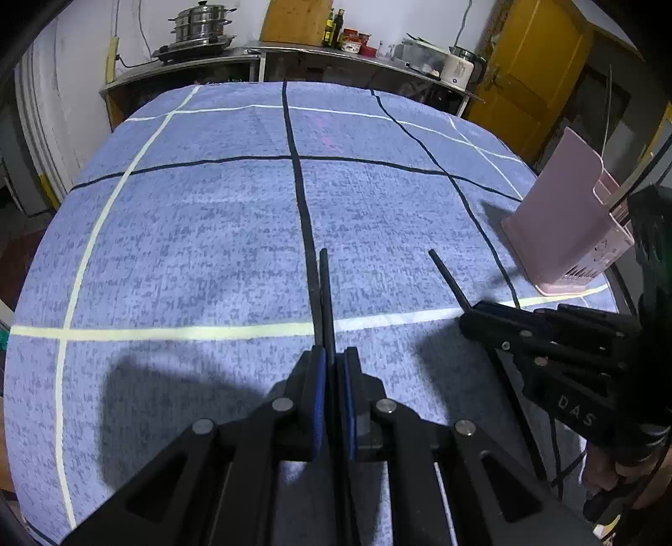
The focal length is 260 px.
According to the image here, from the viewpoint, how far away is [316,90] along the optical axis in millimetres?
343

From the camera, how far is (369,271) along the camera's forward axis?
0.521 ft

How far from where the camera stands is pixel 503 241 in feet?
0.70

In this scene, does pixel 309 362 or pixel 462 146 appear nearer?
pixel 309 362

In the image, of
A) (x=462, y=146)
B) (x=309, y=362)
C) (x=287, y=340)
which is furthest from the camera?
(x=462, y=146)

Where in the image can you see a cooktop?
(191,48)

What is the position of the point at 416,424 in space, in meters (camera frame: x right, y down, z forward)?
(0.026, 0.041, 0.067)

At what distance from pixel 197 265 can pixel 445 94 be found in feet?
5.70

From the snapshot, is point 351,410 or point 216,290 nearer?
point 351,410

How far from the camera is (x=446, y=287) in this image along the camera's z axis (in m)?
0.17

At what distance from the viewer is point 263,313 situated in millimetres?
130

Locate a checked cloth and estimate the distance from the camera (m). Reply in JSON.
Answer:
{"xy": [209, 209], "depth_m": 0.159}

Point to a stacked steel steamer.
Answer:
(201, 23)

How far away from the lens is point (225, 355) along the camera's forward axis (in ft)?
0.38

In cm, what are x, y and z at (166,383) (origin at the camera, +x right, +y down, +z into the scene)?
(-8.0, 4.6, 9.9)

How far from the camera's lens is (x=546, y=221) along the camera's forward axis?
0.17m

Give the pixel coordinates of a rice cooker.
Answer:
(457,69)

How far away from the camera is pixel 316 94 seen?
1.083 feet

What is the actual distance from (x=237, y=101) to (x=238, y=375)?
0.36m

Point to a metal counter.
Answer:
[308,49]

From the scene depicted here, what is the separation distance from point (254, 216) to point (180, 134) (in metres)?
0.17

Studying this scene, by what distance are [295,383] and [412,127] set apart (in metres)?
0.39
